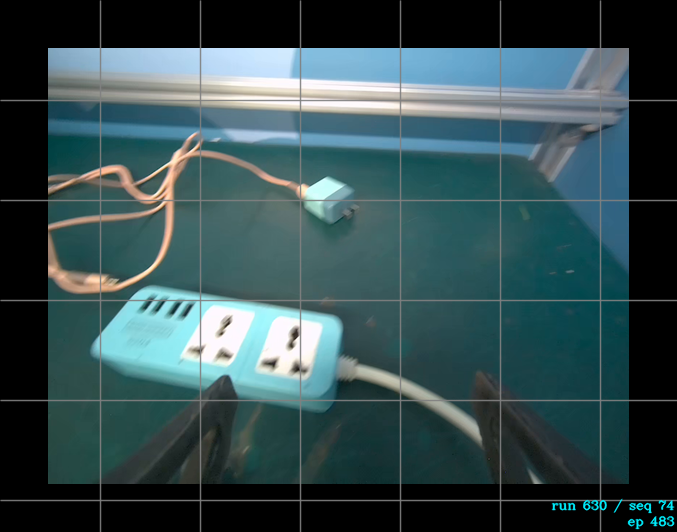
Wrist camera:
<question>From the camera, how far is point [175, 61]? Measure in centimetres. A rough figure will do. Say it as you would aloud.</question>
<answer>thirty-six centimetres</answer>
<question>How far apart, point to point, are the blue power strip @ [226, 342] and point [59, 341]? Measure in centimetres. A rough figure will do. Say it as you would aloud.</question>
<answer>fifteen centimetres</answer>
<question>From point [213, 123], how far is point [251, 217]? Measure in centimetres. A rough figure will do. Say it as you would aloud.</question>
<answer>twenty-two centimetres</answer>
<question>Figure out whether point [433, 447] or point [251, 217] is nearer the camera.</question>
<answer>point [433, 447]</answer>
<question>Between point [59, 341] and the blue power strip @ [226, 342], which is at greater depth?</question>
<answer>point [59, 341]</answer>
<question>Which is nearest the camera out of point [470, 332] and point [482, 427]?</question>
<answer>point [482, 427]</answer>
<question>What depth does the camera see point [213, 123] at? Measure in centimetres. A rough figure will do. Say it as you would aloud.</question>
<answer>forty centimetres</answer>
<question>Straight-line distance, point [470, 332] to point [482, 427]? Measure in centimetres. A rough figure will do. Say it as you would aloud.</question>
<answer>thirteen centimetres</answer>
